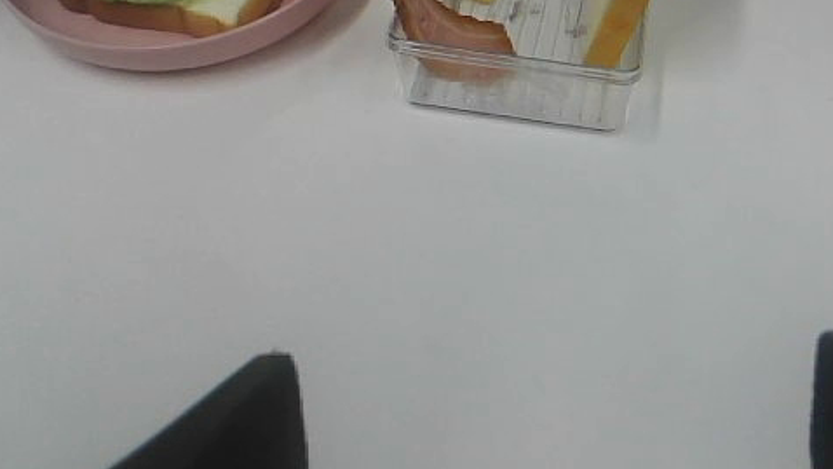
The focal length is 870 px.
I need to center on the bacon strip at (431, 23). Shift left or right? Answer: Left.
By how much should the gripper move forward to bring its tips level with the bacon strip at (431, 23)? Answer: 36.0 cm.
